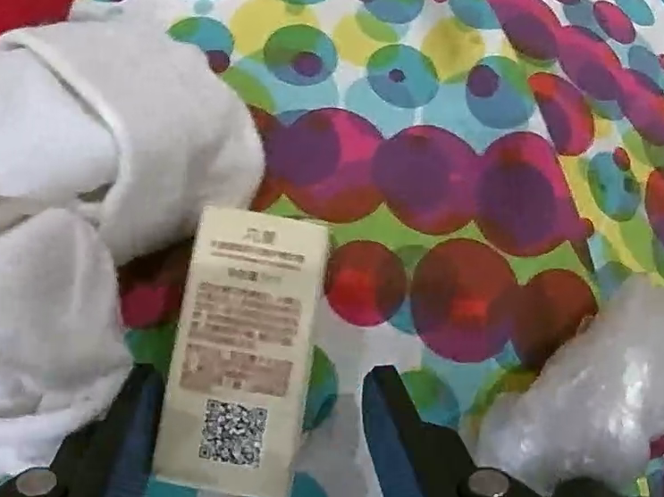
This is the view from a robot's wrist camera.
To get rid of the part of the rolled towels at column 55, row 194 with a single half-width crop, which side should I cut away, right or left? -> Left
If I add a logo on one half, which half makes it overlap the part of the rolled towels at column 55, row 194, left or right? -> Left
